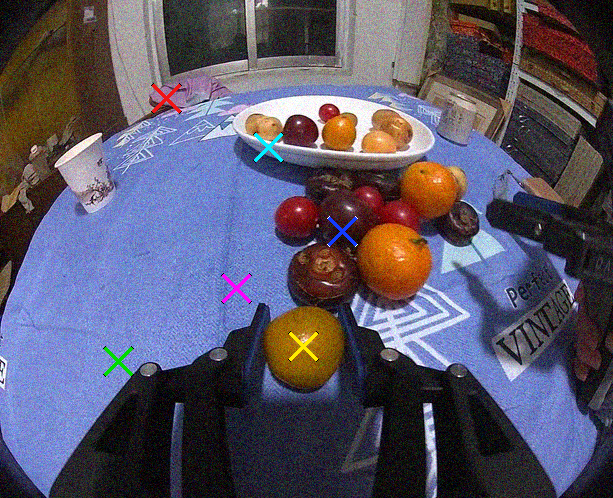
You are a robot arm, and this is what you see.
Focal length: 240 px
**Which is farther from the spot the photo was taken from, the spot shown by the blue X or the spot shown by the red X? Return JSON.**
{"result": "spot shown by the red X"}

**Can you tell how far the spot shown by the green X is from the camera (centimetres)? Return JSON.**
{"result_cm": 10.3}

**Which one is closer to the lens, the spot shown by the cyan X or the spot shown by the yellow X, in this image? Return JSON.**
{"result": "spot shown by the yellow X"}

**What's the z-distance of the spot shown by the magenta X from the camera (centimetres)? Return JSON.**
{"result_cm": 14.3}

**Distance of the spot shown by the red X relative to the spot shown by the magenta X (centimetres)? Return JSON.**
{"result_cm": 112.6}

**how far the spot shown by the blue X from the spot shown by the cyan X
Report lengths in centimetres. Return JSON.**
{"result_cm": 11.3}

